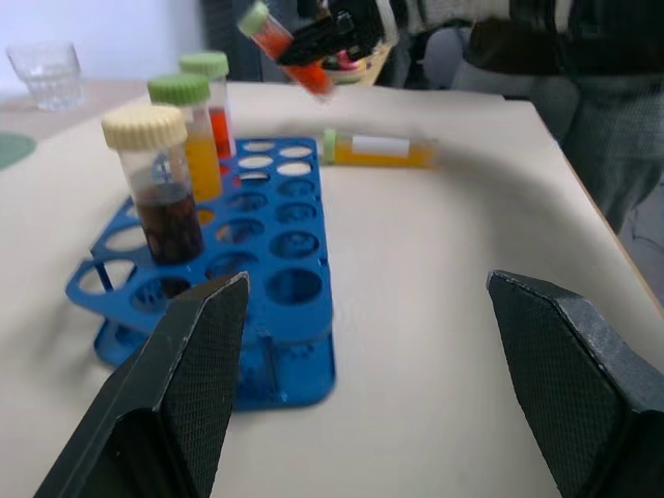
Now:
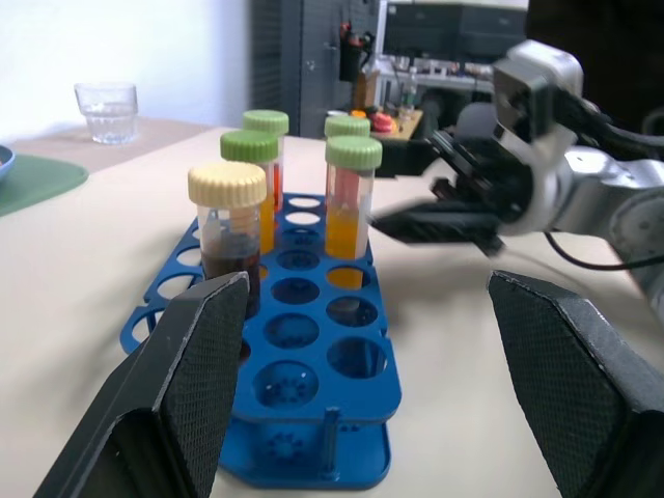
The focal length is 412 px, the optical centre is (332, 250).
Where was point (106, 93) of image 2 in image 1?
[43, 55]
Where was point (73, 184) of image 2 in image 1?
[20, 154]
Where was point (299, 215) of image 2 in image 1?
[251, 159]
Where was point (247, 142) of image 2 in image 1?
[170, 86]
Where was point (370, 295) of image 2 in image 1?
[314, 228]
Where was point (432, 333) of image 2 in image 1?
[382, 261]
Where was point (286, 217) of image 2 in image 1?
[239, 162]
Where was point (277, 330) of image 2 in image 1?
[219, 267]
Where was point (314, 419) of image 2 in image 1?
[255, 345]
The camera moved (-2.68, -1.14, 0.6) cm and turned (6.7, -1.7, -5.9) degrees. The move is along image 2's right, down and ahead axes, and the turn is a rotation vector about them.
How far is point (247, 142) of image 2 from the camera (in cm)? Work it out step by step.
Same point in image 1: (170, 86)
Lens distortion: small
Corrected for the turn = (170, 86) rotated by (-6.7, 1.7, 5.9) degrees = (204, 127)
Parallax in x = 204 - 247 = -43 px
Pixels from centre = 204 - 332 = -128 px
Depth = (focal length * move right - pixels from centre * move ahead) / parallax = (412 * (-2.68) - (-128) * 0.6) / (-43) = (-1104.16 - (-76.8)) / (-43) = -1027.36 / (-43) = 23.9 cm
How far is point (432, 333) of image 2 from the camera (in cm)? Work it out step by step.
Same point in image 1: (382, 261)
Lens distortion: small
Corrected for the turn = (382, 261) rotated by (-6.7, 1.7, 5.9) degrees = (391, 315)
Parallax in x = 391 - 432 = -41 px
Pixels from centre = 391 - 332 = 59 px
Depth = (focal length * move right - pixels from centre * move ahead) / parallax = (412 * (-2.68) - 59 * 0.6) / (-41) = (-1104.16 - 35.4) / (-41) = -1139.56 / (-41) = 27.8 cm
